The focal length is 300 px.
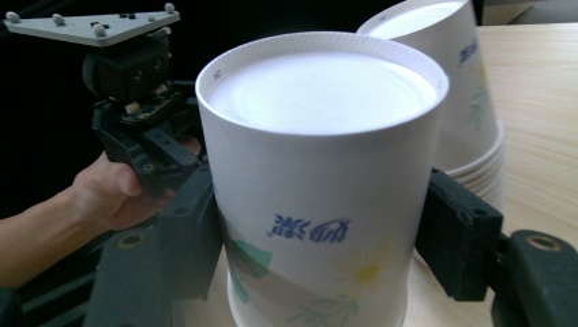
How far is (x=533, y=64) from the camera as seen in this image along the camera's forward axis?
357 millimetres

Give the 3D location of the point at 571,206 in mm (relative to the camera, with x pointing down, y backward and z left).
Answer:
(32, -219, -210)

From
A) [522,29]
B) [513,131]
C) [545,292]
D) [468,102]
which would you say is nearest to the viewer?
[545,292]

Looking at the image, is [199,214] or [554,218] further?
[554,218]

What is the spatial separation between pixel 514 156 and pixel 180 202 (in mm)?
308

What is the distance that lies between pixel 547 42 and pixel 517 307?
1.516 feet

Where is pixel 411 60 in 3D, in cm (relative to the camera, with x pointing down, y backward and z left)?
(-2.6, -7.6, -3.1)

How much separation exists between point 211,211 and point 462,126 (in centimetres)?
13.6

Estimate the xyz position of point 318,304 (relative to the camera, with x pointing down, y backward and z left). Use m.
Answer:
(0.035, -0.073, -0.007)

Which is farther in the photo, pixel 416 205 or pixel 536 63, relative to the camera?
pixel 536 63

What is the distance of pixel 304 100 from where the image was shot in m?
0.068

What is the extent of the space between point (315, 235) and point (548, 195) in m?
0.262

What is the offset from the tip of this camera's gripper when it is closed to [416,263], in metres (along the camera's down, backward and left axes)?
(0.074, -0.124, -0.093)

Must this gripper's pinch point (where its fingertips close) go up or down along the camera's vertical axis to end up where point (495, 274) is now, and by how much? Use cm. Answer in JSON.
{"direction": "down", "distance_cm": 1.9}

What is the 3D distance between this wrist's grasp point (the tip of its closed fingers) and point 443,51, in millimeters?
88

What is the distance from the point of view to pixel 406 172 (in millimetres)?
61

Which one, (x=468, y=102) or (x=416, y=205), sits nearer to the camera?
(x=416, y=205)

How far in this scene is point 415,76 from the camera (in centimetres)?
7.3

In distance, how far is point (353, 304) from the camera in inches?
2.95

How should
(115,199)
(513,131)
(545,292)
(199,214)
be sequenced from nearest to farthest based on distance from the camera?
1. (545,292)
2. (199,214)
3. (115,199)
4. (513,131)

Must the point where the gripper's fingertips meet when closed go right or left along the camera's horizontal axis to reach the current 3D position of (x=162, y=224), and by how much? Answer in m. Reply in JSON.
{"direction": "left", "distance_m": 0.038}

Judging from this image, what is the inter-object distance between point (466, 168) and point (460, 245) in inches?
4.36

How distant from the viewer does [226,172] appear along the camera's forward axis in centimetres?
6.4

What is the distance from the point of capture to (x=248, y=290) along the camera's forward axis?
81mm

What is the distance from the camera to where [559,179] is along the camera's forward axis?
0.780 ft

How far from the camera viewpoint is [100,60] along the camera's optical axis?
18.3cm

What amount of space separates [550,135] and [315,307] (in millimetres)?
314
